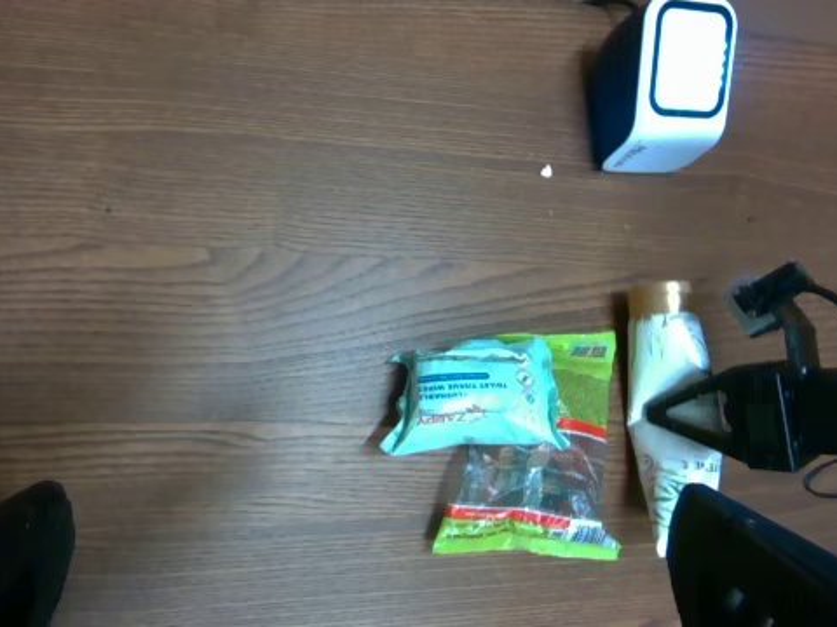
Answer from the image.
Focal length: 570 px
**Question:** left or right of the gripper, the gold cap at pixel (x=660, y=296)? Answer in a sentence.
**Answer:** Aligning the TCP with the gold cap at pixel (x=660, y=296) requires a shift to the right.

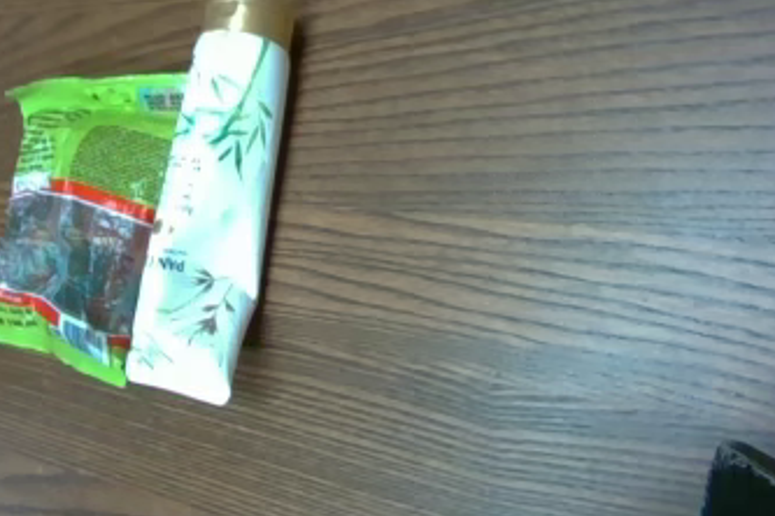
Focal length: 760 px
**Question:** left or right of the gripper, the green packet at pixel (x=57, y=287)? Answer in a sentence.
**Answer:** Aligning the TCP with the green packet at pixel (x=57, y=287) requires a shift to the left.

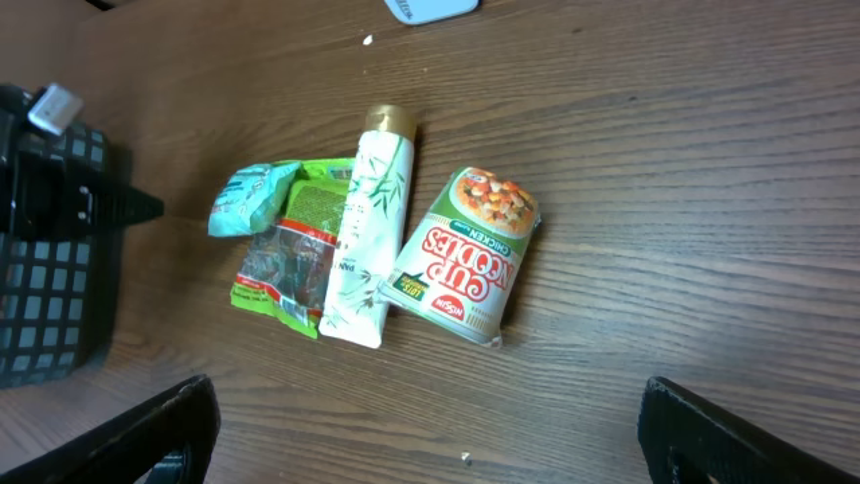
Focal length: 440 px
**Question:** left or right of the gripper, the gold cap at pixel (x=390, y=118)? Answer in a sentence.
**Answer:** Aligning the TCP with the gold cap at pixel (x=390, y=118) requires a shift to the left.

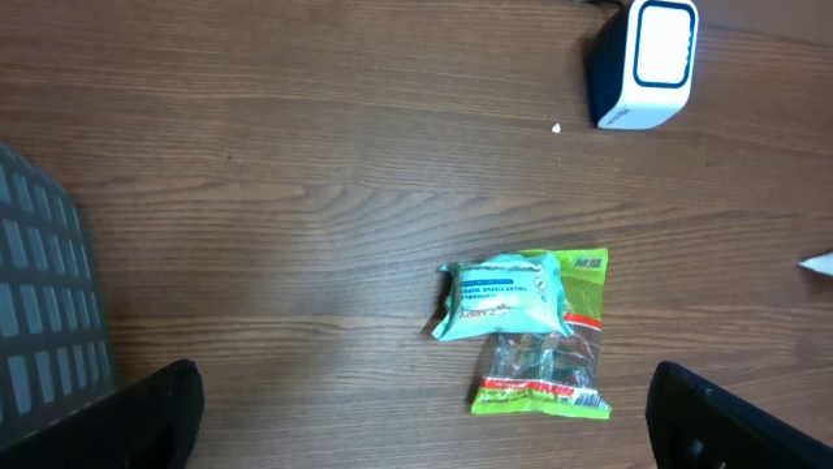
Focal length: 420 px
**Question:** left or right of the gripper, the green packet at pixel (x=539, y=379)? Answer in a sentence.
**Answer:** Aligning the TCP with the green packet at pixel (x=539, y=379) requires a shift to the right.

